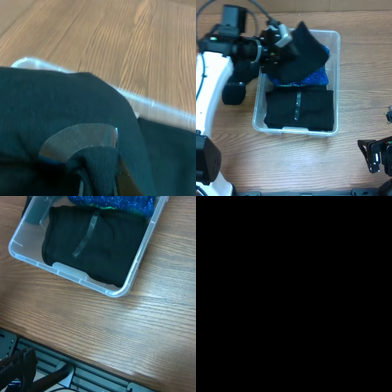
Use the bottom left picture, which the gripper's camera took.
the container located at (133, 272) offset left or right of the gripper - Right 2.5 centimetres
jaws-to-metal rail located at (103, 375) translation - Left 3.5 centimetres, down 26.7 centimetres, forward 21.5 centimetres
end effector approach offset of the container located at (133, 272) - 23.0 centimetres
